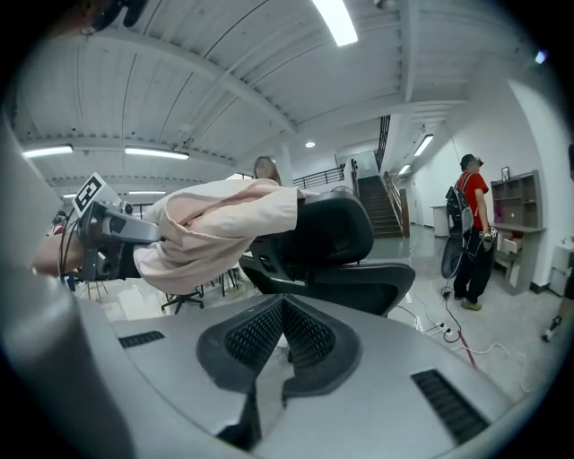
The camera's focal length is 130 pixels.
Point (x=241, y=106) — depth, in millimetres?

about 1616 millimetres

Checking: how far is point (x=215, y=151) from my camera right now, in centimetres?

about 276.1 centimetres

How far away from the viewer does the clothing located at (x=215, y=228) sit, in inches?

about 6.4 inches

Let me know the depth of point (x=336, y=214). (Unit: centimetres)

about 22.3 centimetres

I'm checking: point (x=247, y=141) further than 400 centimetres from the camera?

no

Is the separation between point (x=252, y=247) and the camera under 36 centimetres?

yes

